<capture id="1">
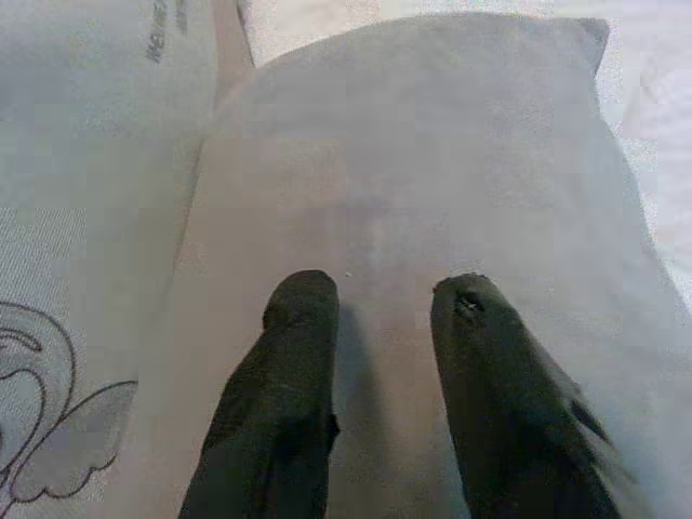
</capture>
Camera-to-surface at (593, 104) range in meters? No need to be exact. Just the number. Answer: 0.19
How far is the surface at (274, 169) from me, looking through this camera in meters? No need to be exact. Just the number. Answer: 0.17
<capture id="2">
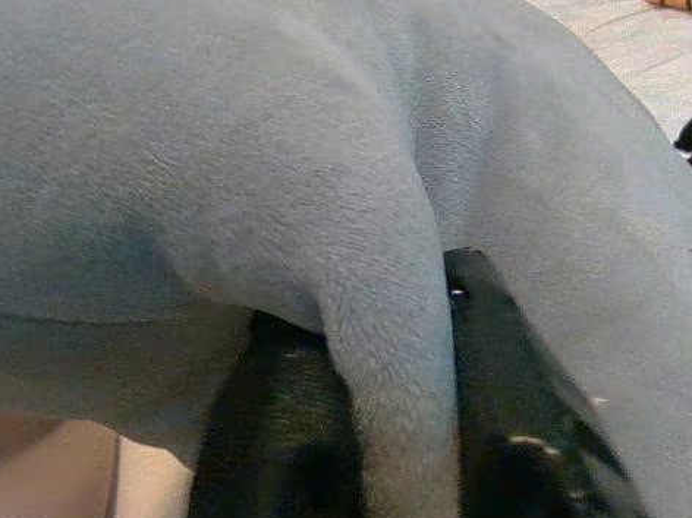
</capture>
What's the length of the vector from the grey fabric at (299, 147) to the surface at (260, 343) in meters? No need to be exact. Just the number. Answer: 0.02
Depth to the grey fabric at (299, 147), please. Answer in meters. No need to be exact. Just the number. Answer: 0.07
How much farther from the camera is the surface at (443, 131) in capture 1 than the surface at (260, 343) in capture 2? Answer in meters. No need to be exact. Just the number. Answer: 0.10
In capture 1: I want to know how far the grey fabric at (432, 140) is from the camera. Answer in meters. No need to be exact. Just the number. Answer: 0.16
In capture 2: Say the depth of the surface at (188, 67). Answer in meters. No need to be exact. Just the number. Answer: 0.07
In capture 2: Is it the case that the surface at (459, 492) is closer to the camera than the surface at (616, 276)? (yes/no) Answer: Yes.
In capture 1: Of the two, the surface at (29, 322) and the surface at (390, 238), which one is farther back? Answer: surface at (29, 322)
